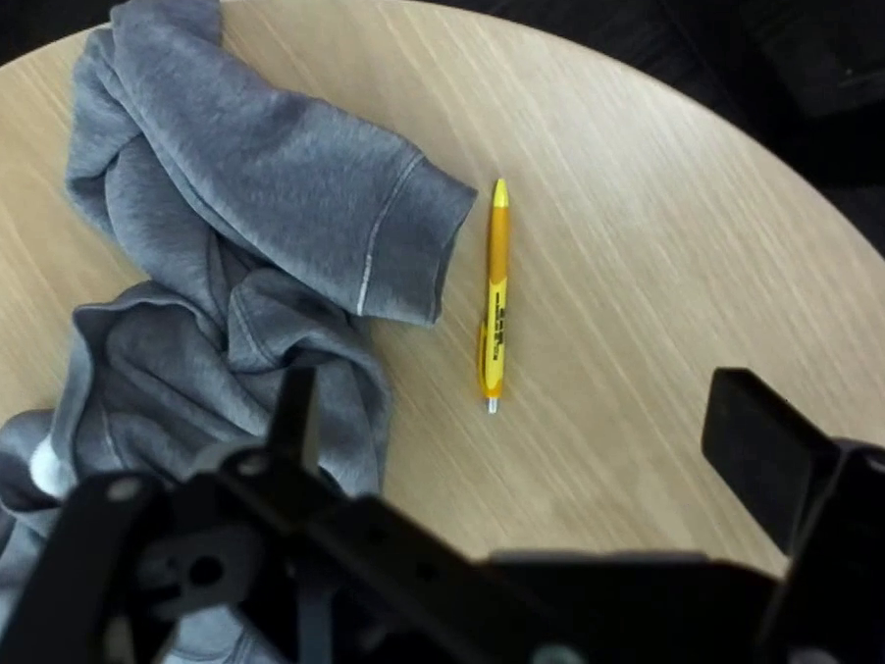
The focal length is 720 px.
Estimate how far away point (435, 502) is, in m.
0.455
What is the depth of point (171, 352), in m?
0.400
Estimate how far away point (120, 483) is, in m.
0.106
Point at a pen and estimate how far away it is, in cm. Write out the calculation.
Position in the image: (497, 230)
Edge pixels: (489, 412), (498, 180)
Span in pixels = sqrt((498 - 489)^2 + (412 - 180)^2) = 232 px
True span ≈ 13.8 cm
Distance from the camera = focal length * true span / span in pixels = 720 * 13.8 / 232 = 42.8 cm
